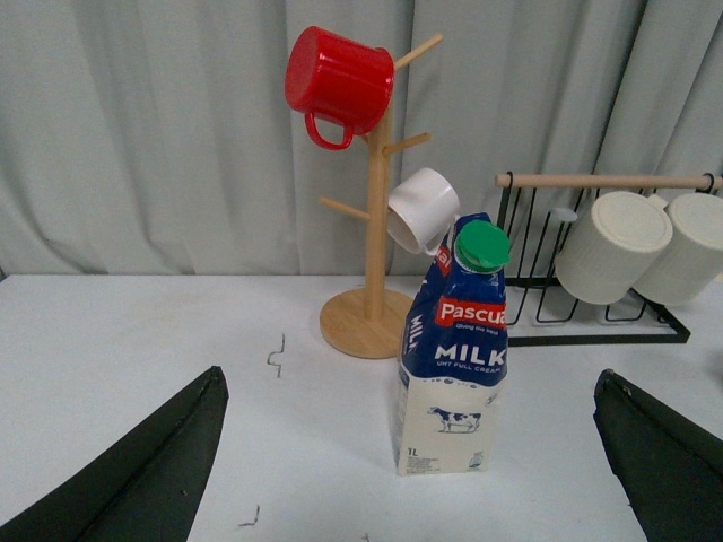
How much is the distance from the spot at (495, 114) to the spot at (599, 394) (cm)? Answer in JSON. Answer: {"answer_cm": 45.5}
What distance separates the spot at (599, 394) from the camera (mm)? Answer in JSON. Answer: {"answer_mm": 99}
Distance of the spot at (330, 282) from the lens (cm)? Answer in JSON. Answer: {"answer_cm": 61.8}
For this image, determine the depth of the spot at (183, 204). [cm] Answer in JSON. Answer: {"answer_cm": 54.6}
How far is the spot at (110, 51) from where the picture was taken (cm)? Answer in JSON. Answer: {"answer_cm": 45.2}
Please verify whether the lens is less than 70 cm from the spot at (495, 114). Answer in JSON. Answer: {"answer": true}
